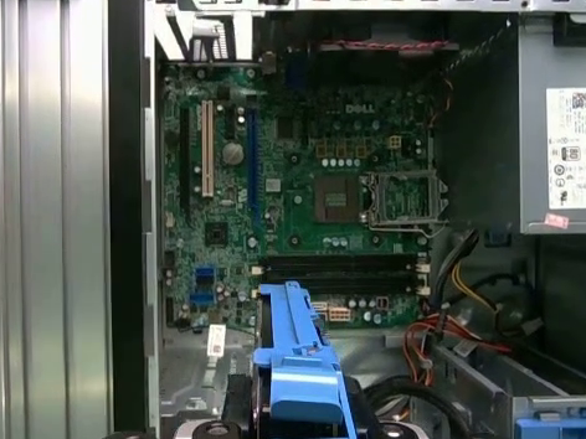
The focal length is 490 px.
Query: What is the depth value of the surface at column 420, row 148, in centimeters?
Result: ~45.8cm.
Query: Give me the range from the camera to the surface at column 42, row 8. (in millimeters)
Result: ~441mm.
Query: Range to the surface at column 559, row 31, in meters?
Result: ~0.316m.
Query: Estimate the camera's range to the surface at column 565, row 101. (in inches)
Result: ~12.7in.
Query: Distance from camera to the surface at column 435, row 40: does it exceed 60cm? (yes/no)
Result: No.
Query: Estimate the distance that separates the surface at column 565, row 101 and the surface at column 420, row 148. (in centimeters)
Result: ~14.7cm.
